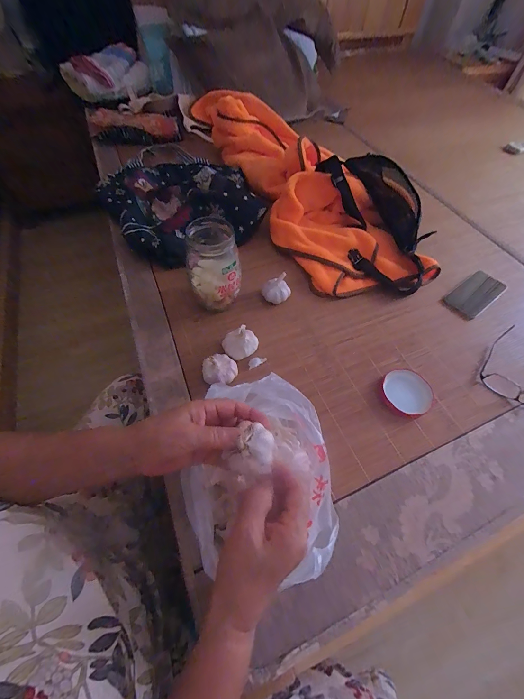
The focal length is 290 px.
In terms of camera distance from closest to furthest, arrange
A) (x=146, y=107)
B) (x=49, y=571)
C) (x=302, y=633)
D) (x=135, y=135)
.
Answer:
(x=49, y=571) < (x=302, y=633) < (x=135, y=135) < (x=146, y=107)

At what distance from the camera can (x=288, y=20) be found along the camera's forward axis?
132.2 centimetres

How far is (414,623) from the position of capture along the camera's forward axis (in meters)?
0.711

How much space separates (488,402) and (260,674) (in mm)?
499

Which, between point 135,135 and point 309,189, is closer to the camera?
point 309,189

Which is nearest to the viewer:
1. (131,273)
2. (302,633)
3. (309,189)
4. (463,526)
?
(302,633)

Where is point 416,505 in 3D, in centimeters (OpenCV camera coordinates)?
(21.4, 21.6, 39.7)

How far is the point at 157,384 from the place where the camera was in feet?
1.584

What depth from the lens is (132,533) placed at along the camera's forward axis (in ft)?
1.538

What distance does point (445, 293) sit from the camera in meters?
0.638

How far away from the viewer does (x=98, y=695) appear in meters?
0.218

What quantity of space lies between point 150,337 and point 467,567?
1.016 m

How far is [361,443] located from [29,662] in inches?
16.12

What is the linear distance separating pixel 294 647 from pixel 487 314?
664 mm

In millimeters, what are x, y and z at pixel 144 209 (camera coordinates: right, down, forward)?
(-287, -341, 700)

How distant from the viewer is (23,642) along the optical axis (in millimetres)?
230

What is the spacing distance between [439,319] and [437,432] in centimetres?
25.6

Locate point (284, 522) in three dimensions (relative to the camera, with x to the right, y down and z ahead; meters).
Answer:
(0.020, 0.153, 0.253)

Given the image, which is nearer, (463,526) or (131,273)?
(463,526)

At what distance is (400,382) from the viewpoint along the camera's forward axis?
48.9 cm

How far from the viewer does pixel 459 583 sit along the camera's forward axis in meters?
0.750

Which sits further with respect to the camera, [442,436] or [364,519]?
[442,436]

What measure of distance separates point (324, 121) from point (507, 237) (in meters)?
0.956
